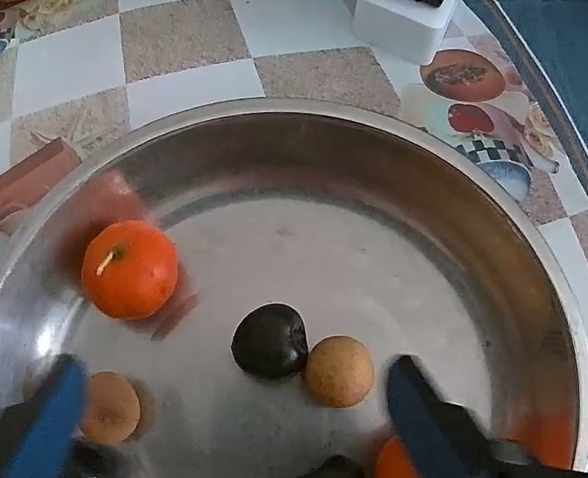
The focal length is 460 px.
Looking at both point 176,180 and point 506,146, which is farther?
point 506,146

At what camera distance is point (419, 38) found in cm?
21.7

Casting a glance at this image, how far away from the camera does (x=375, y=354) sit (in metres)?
0.174

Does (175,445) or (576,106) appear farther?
(576,106)

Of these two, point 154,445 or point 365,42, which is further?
point 365,42

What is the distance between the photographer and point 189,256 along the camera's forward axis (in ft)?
0.599

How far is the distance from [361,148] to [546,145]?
119mm

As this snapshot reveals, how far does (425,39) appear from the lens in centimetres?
21.6

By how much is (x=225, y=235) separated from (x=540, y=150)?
0.171m

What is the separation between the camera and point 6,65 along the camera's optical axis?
0.218 meters

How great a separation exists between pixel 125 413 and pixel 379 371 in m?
0.097

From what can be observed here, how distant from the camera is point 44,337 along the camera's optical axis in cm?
16.1

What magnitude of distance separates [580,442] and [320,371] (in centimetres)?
10.5

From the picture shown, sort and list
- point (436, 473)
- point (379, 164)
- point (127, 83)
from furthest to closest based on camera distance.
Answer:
point (127, 83), point (379, 164), point (436, 473)

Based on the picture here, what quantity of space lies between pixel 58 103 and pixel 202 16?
0.096 metres

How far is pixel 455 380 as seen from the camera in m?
0.169

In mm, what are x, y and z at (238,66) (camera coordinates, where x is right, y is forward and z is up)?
(-27, 221, 89)

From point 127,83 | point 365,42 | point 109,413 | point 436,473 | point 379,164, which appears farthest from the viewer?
point 365,42

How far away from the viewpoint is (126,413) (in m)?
0.143

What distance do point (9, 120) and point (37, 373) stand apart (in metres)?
0.138

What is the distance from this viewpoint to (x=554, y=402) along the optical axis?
0.481 ft

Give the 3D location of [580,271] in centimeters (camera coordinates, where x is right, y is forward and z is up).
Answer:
(14.3, 19.1, -1.6)

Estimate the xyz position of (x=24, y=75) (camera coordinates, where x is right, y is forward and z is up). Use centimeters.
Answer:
(-15.2, 21.5, 9.6)
